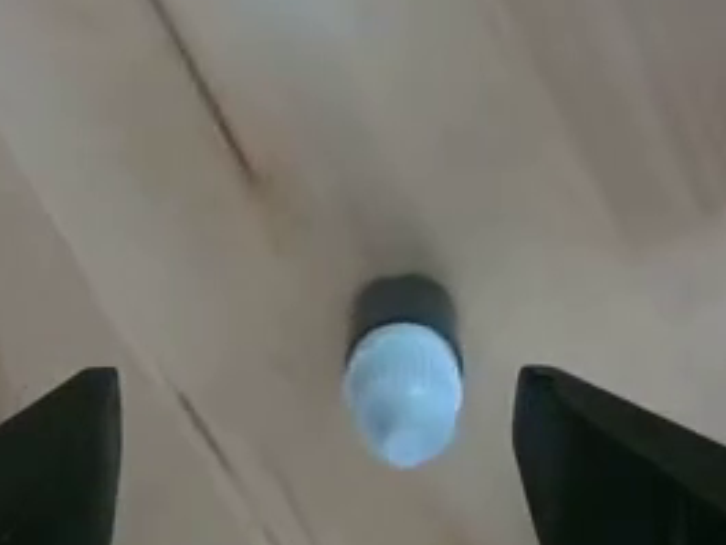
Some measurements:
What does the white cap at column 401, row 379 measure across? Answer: 1.8 centimeters
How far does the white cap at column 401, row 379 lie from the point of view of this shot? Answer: 13.7 centimeters
